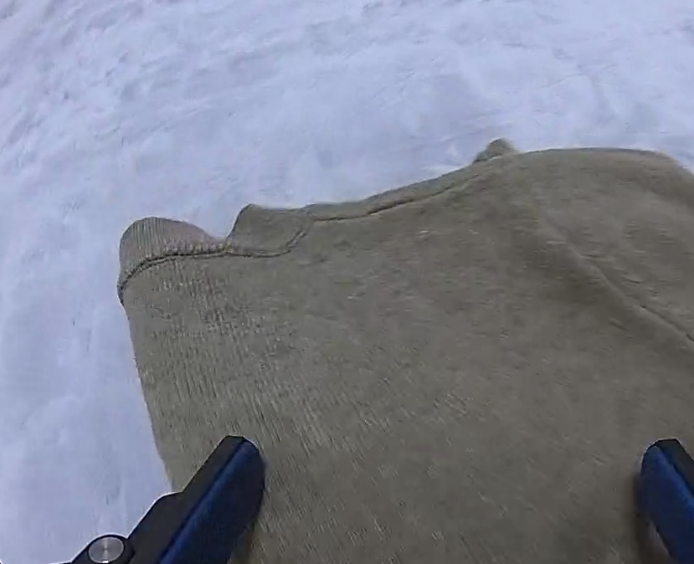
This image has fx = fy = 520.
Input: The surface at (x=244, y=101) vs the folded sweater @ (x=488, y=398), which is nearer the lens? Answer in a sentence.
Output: Depth-wise, of the surface at (x=244, y=101) and the folded sweater @ (x=488, y=398), the nearer is the folded sweater @ (x=488, y=398).
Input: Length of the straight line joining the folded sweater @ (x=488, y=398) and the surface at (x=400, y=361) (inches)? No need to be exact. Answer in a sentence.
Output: The estimated distance from the surface at (x=400, y=361) to the folded sweater @ (x=488, y=398) is 1 inch.
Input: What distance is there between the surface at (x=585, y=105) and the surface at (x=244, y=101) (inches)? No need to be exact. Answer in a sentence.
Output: A string stretched from the surface at (x=585, y=105) to the surface at (x=244, y=101) would measure 7 inches.
